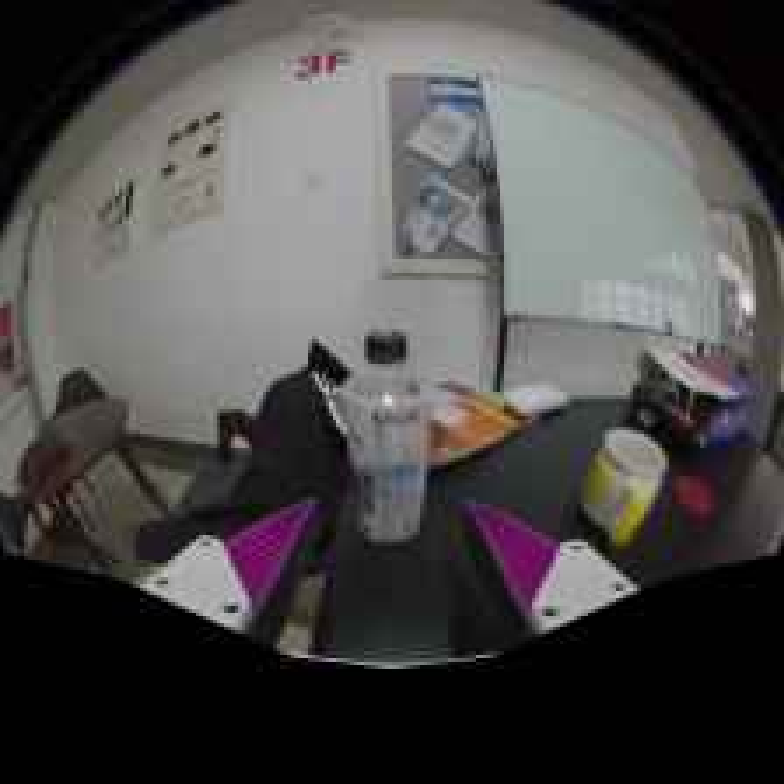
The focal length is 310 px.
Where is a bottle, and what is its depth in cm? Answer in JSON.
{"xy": [386, 411], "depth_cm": 20.5}
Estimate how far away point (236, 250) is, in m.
1.145
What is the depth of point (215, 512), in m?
0.463
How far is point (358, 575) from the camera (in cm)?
23.0
